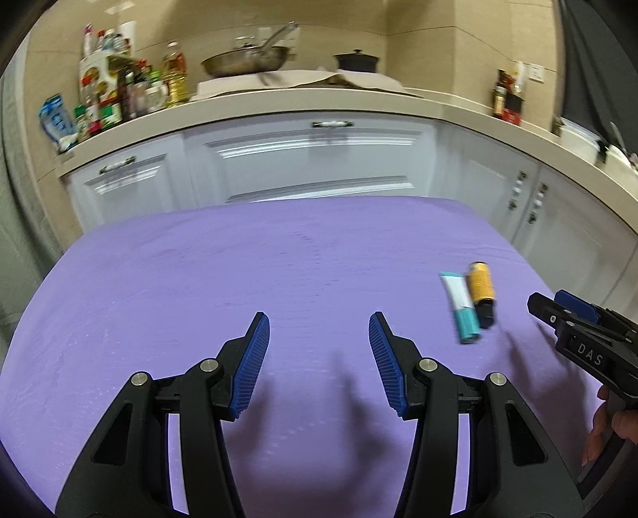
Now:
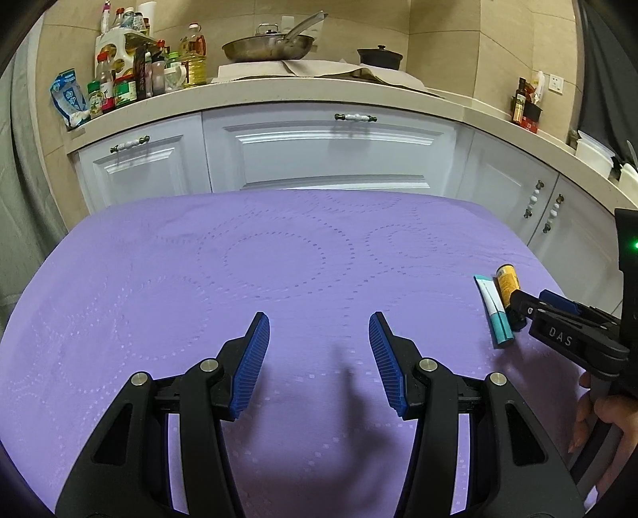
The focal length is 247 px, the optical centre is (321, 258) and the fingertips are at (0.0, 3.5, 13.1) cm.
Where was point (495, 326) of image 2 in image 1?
[460, 322]
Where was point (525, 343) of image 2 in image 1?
[496, 339]
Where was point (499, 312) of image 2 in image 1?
[466, 308]
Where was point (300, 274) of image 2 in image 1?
[279, 280]
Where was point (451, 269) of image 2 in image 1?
[421, 268]
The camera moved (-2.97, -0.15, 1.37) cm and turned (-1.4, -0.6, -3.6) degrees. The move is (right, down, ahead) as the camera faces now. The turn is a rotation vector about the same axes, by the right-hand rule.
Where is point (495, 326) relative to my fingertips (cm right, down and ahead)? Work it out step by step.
In image 1: (460, 322)
Lens distortion: too large to triangulate
Depth ~ 17.2 cm
Right of the camera ~ 15.3 cm
Down from the camera ~ 6.0 cm
Offset = (right, down, depth) - fingertips = (15.3, 6.0, 17.2) - (0.0, 3.5, 13.1) = (15.3, 2.5, 4.1) cm
Between the fingers? no
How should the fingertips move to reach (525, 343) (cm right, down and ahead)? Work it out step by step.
In image 1: (496, 339)
Lens distortion: too large to triangulate
Depth ~ 16.2 cm
Right of the camera ~ 19.3 cm
Down from the camera ~ 8.1 cm
Offset = (right, down, depth) - fingertips = (19.3, 8.1, 16.2) - (0.0, 3.5, 13.1) = (19.3, 4.6, 3.1) cm
Between the fingers? no
